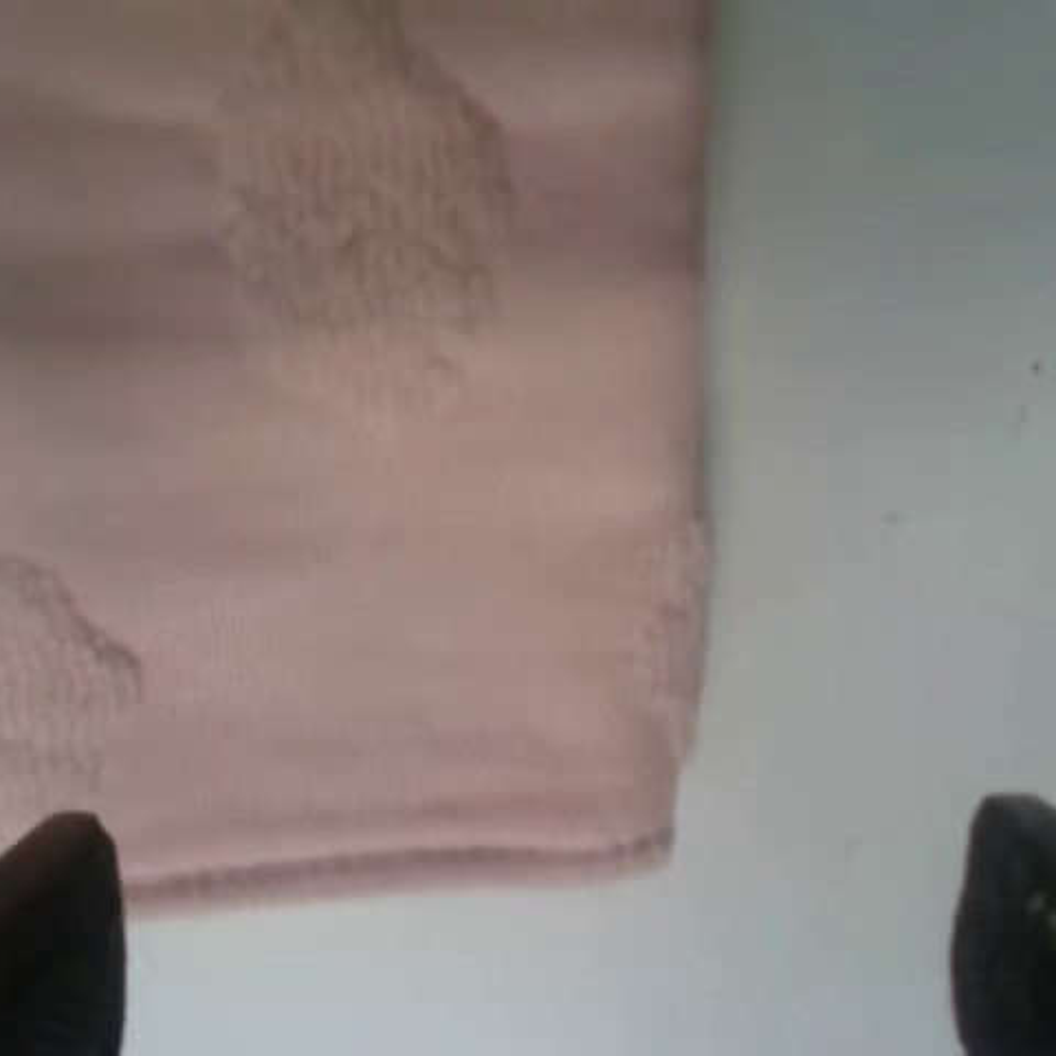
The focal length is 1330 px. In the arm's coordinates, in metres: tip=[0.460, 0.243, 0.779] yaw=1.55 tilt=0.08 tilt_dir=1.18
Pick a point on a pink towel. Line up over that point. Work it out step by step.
Pink towel: at (238, 346)
Where the gripper would land: (487, 630)
Error right in the image ≈ -0.027 m
Error up in the image ≈ 0.036 m
Image right, in the arm's axes = (cos(yaw), sin(yaw)) = (cos(1.55), sin(1.55)) = (0.021, 1.000)
Image up, in the arm's axes = (-sin(yaw), cos(yaw)) = (-1.000, 0.021)
Move = error right · image right + error up · image up = -0.027 · (0.021, 1.000) + 0.036 · (-1.000, 0.021) = (-0.037, -0.026) m
New position = tip + move = (0.460, 0.243) + (-0.037, -0.026) = (0.423, 0.217) m
Distance to move = √((-0.037)² + (-0.026)²) = 0.045 m
Lined up to begin with (within 0.02 m)? 0.045 ≥ 0.02, so no
